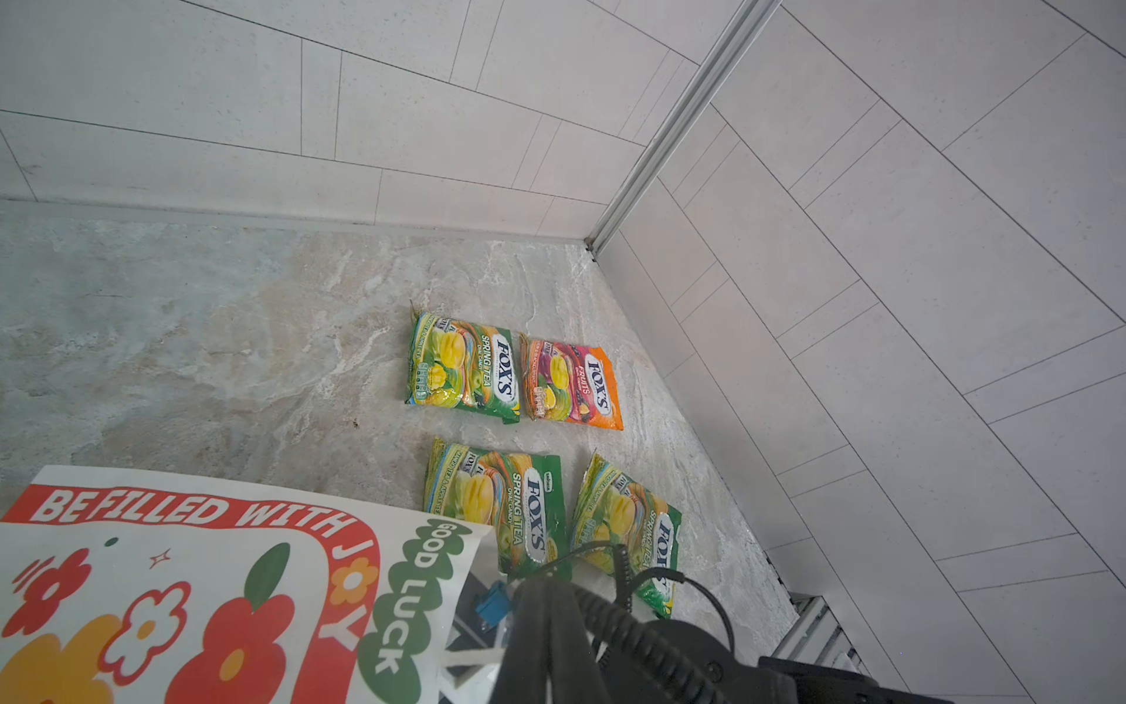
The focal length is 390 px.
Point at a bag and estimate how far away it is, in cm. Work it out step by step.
Position in the image: (463, 360)
Endpoints: (410, 356), (516, 378)
Size in pixels = sqrt((516 - 410)^2 + (378 - 356)^2) = 108 px
Physical size: about 13.9 cm
Distance from the camera = focal length * physical size / size in pixels = 390 * 13.9 / 108 = 50.2 cm
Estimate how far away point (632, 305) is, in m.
0.83
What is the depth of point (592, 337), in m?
0.68
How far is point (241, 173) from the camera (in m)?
0.47
